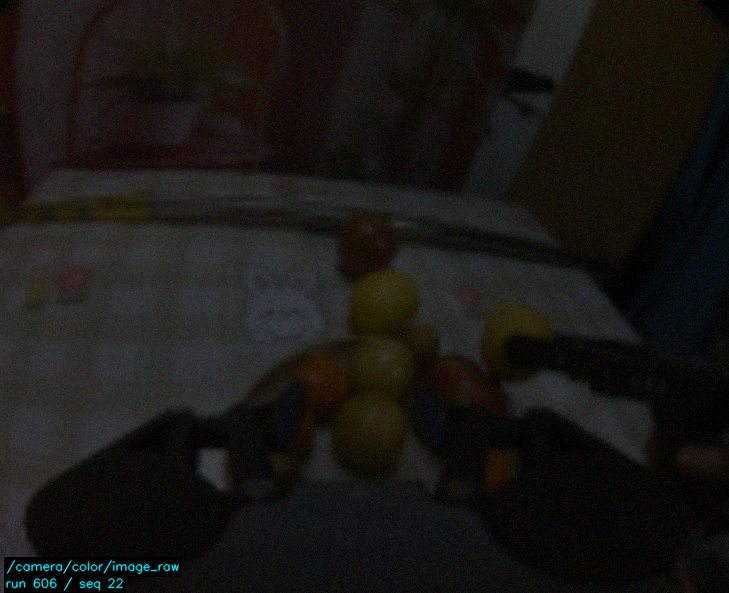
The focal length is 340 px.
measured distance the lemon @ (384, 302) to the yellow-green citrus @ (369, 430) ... 10.6 cm.
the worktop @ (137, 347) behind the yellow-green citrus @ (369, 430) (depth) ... 3.7 cm.
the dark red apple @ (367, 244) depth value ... 30.4 cm.
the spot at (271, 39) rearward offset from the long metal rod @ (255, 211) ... 9.6 cm.
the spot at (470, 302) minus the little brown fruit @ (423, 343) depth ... 12.6 cm.
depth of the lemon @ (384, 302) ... 25.4 cm.
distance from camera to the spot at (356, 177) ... 71.9 cm.
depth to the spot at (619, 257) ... 57.1 cm.
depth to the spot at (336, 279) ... 32.6 cm.
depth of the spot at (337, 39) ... 47.1 cm.
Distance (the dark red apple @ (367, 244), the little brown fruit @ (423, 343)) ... 11.4 cm.
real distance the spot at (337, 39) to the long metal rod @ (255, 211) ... 41.0 cm.
